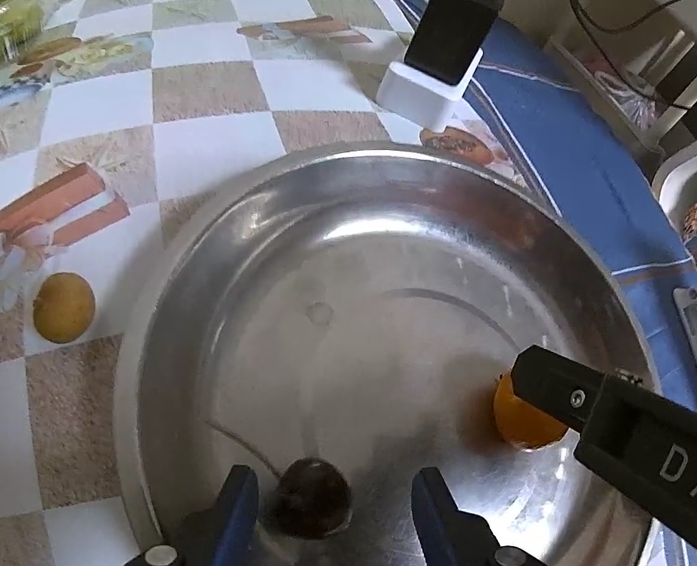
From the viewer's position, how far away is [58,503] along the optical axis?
0.107 m

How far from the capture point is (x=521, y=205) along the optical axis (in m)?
0.200

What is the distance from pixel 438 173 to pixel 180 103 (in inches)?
5.79

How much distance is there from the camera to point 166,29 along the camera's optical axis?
0.834ft

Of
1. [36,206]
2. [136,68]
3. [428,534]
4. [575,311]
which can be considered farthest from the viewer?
[136,68]

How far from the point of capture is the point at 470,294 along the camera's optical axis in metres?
0.196

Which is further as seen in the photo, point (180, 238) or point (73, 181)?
point (73, 181)

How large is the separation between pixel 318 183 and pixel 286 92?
104 millimetres

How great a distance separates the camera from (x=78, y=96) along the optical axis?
202mm

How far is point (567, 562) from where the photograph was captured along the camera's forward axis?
0.138m

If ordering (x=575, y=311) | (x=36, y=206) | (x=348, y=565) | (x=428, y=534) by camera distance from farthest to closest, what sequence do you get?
(x=575, y=311), (x=36, y=206), (x=348, y=565), (x=428, y=534)

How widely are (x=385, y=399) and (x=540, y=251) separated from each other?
0.114m

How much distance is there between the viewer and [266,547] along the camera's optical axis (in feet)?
0.390

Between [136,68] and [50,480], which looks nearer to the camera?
[50,480]

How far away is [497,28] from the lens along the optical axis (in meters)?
0.422

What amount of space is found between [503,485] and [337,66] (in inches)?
10.73

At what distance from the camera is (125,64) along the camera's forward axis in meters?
0.225

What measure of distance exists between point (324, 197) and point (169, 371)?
3.79 inches

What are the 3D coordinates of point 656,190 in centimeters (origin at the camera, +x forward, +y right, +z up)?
(34.8, 31.6, 11.3)

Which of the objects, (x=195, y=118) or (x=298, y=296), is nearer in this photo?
(x=298, y=296)

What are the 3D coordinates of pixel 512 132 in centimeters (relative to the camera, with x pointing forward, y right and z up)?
(28.8, 12.2, 11.8)

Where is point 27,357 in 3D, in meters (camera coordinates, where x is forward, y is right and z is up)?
(0.129, -0.126, -0.023)

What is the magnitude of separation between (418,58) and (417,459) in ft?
0.732
